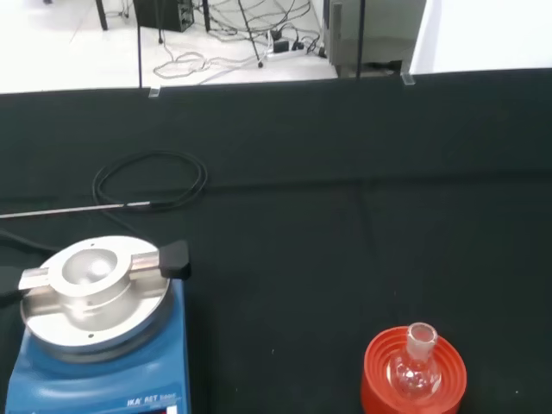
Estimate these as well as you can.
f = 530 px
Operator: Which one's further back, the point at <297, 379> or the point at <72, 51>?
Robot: point at <72, 51>
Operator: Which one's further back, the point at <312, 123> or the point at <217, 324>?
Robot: point at <312, 123>
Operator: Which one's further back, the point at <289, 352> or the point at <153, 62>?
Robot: point at <153, 62>
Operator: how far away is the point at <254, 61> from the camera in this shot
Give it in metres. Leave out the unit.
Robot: 2.554
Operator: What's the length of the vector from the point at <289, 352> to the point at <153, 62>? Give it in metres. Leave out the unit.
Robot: 2.250
